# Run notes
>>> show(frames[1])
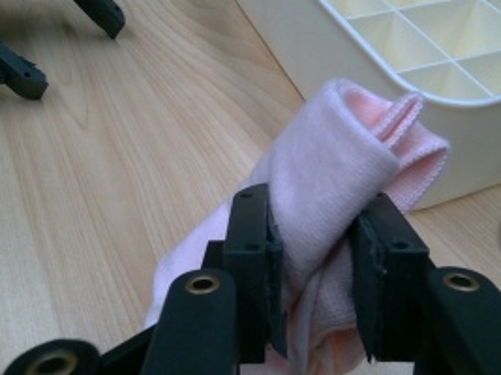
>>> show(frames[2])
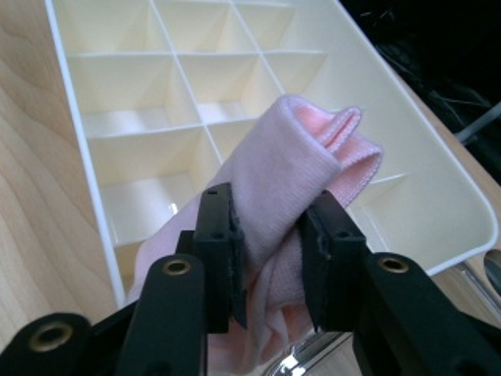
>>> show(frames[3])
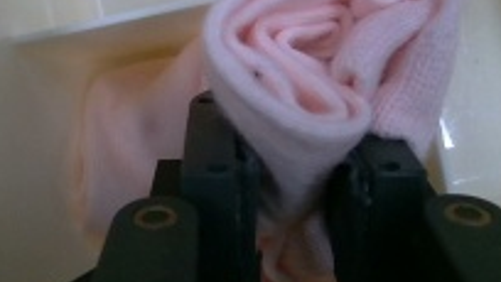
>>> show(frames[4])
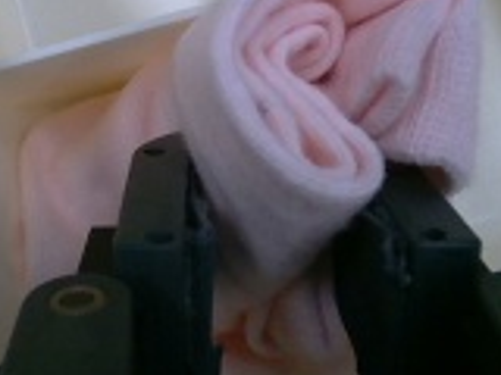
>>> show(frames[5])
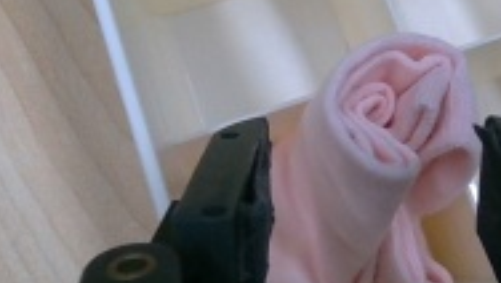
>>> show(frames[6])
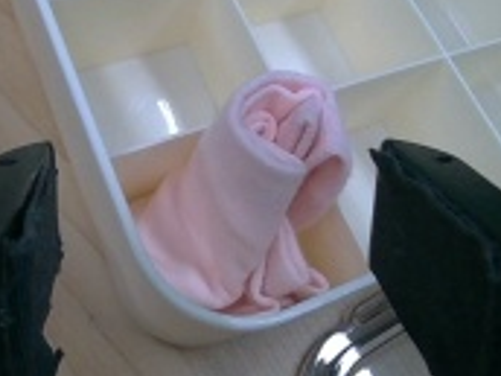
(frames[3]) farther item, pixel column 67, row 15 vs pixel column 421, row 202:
pixel column 67, row 15
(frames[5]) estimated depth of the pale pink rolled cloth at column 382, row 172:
117 mm
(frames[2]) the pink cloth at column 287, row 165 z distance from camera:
86 mm
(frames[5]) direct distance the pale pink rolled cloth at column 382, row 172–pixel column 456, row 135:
17 mm
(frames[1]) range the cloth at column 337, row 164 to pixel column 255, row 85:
207 mm
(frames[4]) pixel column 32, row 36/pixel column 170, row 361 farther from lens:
pixel column 32, row 36
